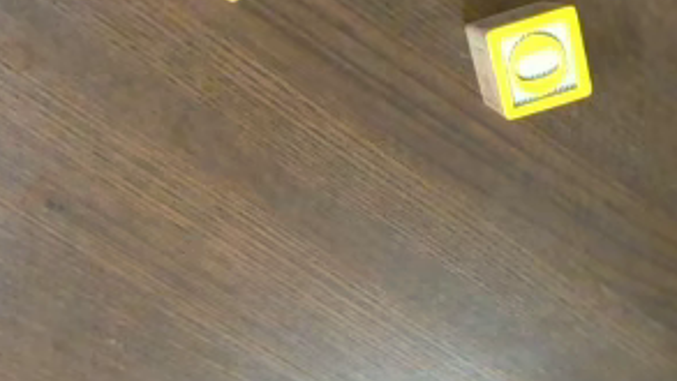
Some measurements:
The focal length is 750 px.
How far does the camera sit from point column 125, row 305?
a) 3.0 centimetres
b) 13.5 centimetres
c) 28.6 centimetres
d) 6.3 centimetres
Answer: c)
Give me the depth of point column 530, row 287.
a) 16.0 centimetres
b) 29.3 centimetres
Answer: b)
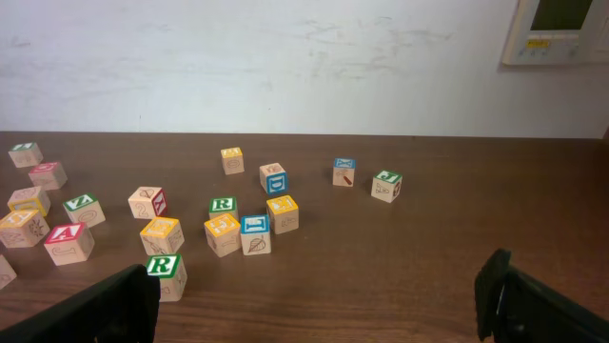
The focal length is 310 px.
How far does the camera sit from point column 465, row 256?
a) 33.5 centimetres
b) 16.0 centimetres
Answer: a)
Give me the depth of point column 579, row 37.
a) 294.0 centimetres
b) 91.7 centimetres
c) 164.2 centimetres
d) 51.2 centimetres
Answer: d)
